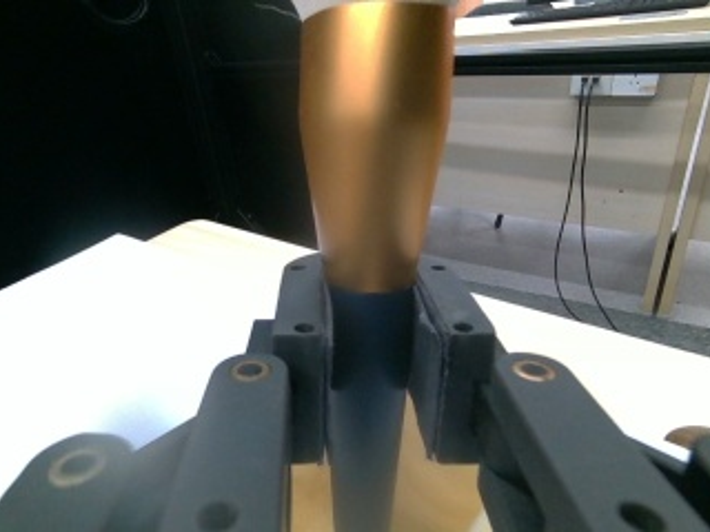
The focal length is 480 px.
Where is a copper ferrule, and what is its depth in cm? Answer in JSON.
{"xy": [378, 45], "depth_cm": 7.2}
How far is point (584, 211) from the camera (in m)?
1.260
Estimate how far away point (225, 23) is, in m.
1.243
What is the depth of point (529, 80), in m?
1.181
